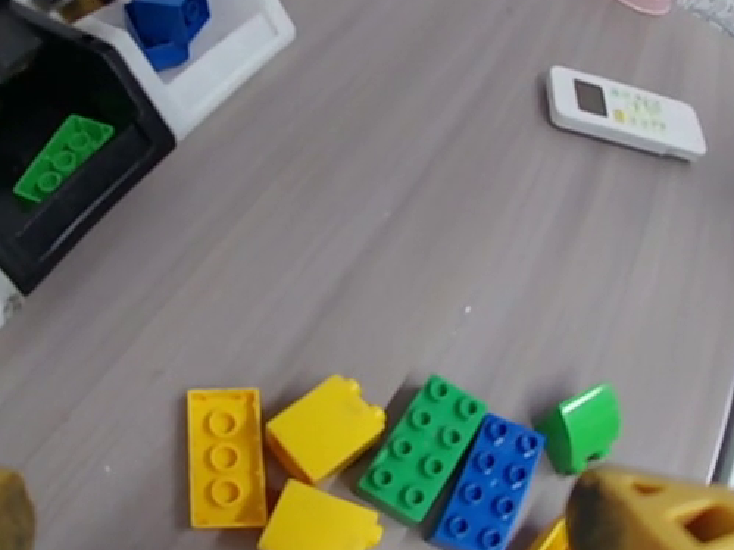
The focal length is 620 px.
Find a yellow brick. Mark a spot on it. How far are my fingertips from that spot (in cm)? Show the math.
Where the fingertips would meet: at (299, 520), depth ~ 9.0 cm
Yellow brick: at (322, 434), depth ~ 24.1 cm
Ahead = object depth - fingertip depth = 24.1 - 9.0 = 15.1 cm
Right of the fingertips ~ 1.3 cm
Down from the fingertips ~ 4.0 cm
Distance = sqrt(ahead**2 + right**2 + down**2) = sqrt(15.1**2 + 1.3**2 + 4.0**2) = 15.7 cm
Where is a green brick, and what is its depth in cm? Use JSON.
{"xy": [424, 449], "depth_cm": 24.8}
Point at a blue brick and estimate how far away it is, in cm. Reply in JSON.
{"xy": [477, 521], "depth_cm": 22.7}
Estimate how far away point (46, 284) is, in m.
0.314
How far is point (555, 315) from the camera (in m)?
0.307
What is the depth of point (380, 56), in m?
0.428
